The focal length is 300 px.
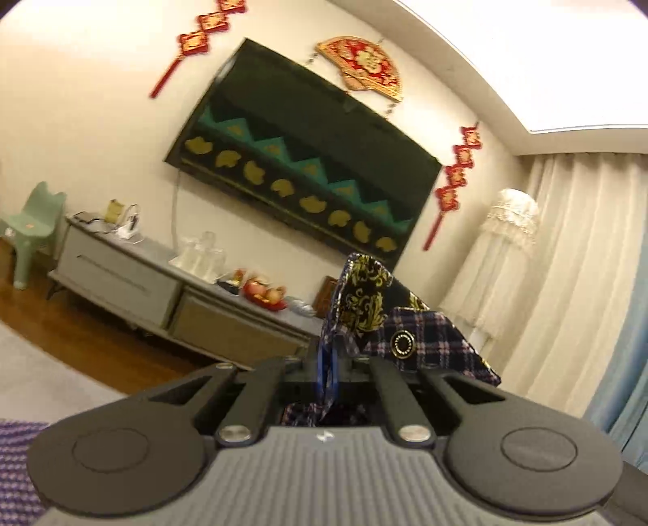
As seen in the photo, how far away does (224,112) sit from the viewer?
51.35 inches

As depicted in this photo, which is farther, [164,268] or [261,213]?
[261,213]

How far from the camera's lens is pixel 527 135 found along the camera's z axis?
1727mm

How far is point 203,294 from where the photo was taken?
120.2 centimetres

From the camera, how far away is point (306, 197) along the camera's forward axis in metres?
1.523

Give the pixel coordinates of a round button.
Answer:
[403, 344]

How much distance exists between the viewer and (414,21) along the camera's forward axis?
51.38 inches

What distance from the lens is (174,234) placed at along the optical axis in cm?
141.5

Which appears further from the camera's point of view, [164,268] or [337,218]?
[337,218]

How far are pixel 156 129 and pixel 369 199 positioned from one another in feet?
3.978

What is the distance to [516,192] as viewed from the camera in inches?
65.74

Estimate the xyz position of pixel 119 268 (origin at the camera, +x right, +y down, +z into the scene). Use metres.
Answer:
(-0.866, -0.015, 1.083)

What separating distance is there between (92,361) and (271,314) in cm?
82.0

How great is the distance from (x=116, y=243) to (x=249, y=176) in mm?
712

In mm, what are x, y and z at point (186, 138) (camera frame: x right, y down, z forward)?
(-667, -648, 1277)

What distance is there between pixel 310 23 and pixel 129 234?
5.140 ft

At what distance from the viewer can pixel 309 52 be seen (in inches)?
56.03
